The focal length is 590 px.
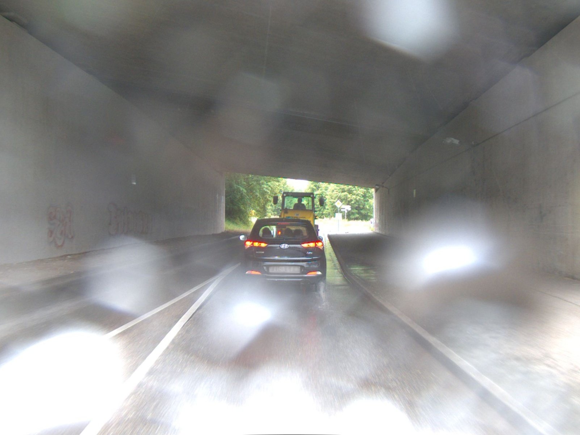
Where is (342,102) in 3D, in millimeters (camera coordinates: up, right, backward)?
(4738, 2245, -25316)

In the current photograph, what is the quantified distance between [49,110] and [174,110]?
1148cm

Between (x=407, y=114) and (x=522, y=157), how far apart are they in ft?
35.7

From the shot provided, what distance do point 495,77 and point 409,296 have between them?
39.5ft

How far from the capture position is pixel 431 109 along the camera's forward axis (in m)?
25.6

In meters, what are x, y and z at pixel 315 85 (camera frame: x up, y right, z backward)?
(4.87, 0.98, -22.63)

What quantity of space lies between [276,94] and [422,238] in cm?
1297

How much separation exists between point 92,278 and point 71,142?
7.23 meters

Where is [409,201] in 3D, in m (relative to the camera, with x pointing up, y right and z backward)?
(0.97, 7.55, -36.99)

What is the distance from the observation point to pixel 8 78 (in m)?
15.5

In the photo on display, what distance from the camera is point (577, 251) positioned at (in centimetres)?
1308

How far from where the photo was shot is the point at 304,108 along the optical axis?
2720cm

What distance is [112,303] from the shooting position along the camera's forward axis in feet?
33.2

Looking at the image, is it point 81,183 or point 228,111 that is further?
point 228,111

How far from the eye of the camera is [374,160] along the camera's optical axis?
42.5 meters

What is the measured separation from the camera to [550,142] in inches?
575

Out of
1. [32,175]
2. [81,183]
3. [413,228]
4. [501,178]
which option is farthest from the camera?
[413,228]

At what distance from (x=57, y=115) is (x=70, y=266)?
5.24 m

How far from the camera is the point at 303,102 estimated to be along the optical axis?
2583 cm

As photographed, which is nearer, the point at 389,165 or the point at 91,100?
the point at 91,100

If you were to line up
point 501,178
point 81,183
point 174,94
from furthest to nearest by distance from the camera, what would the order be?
1. point 174,94
2. point 81,183
3. point 501,178

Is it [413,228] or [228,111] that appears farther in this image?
[413,228]

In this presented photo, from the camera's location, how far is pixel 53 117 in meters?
18.2
